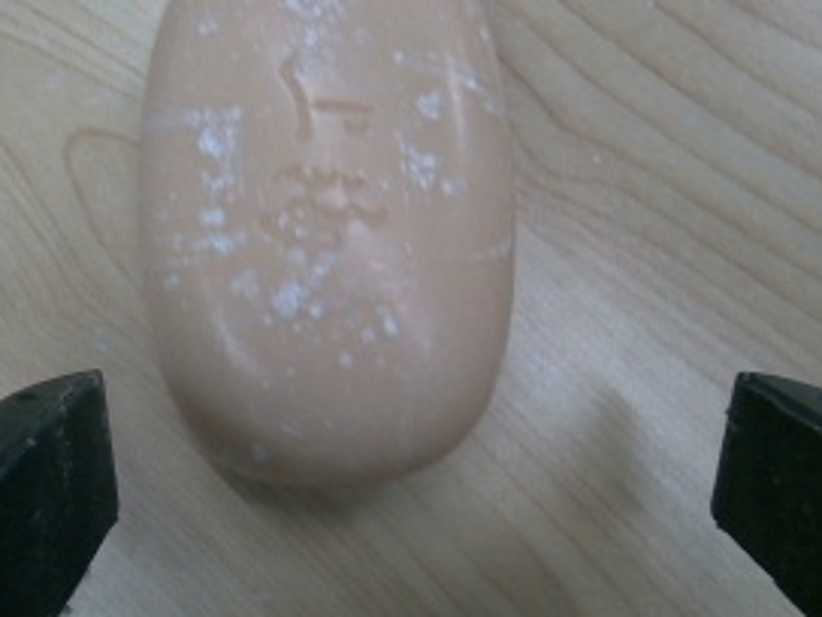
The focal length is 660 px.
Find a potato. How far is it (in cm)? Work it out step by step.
Pixel: (327, 228)
Endpoints: (143, 243), (515, 243)
Apparent size = 515 − 143 = 372 px
True size ≈ 5.4 cm
Depth = focal length × true size ÷ apparent size = 660 × 5.4 ÷ 372 = 9.6 cm
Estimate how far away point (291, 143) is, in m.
0.091
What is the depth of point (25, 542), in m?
0.069
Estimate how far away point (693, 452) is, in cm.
11.4
